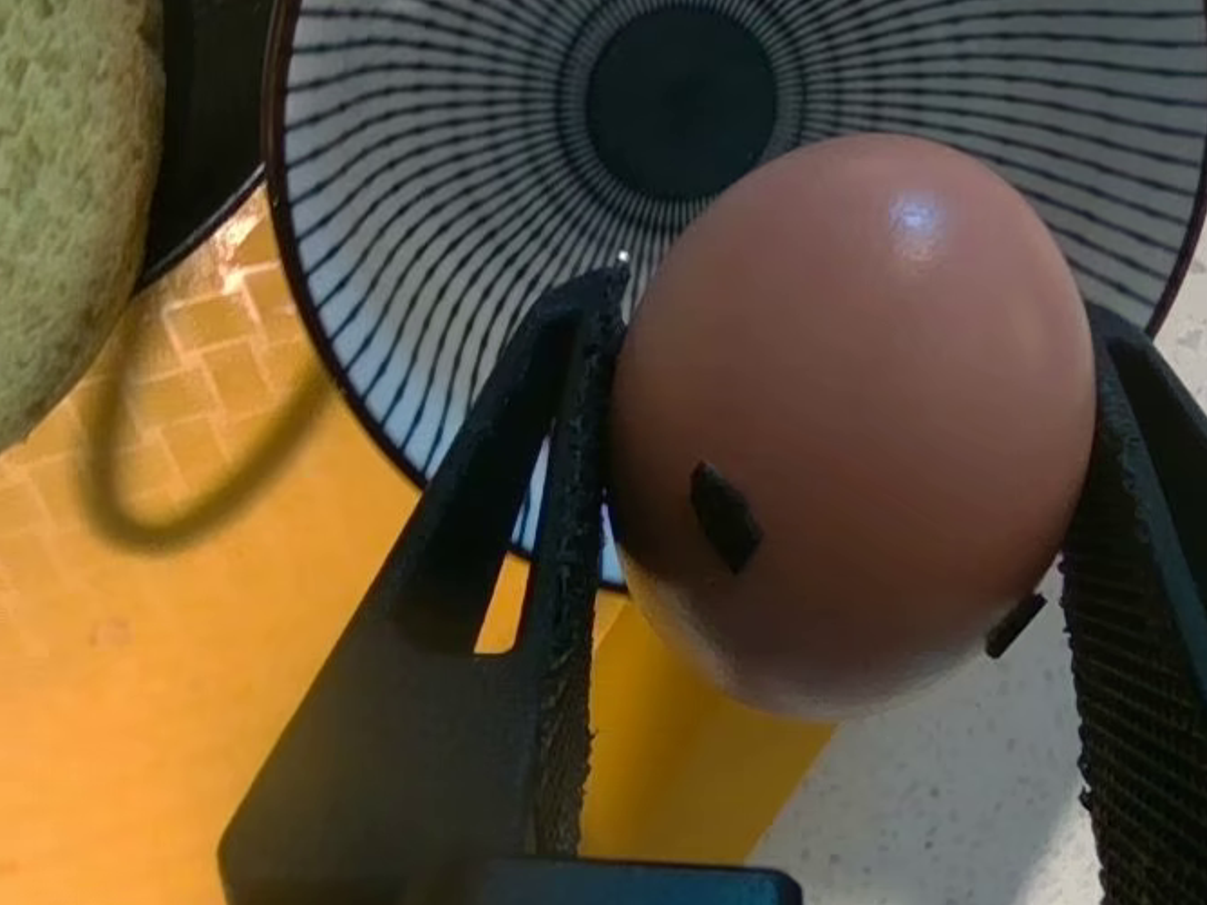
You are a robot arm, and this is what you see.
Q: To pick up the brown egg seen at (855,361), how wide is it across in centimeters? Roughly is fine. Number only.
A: 4
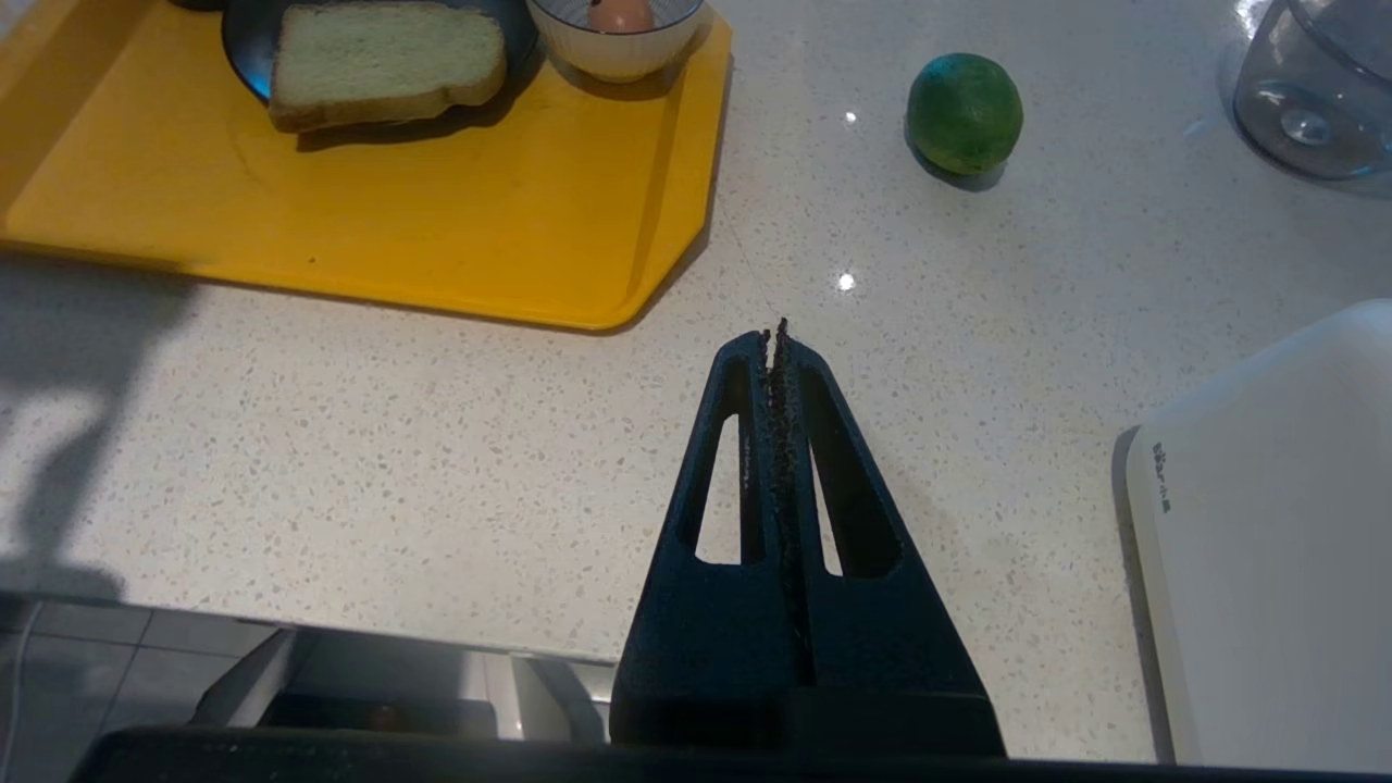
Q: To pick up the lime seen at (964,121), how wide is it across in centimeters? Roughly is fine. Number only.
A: 7
